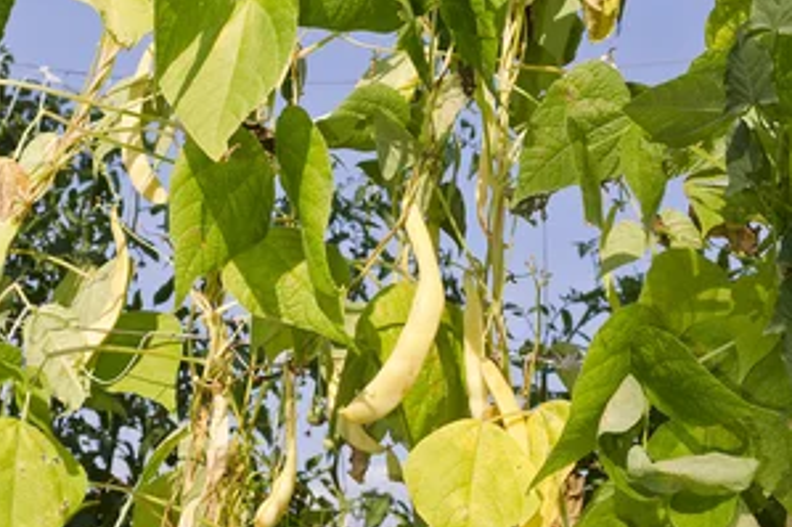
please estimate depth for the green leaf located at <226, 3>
105.7 cm.
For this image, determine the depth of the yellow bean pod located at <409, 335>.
107.9 cm.
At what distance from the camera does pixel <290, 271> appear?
109.7 cm.
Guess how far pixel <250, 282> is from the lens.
109.7 cm.
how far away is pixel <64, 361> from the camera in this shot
126.8 cm.
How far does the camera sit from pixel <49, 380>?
126.7 cm.
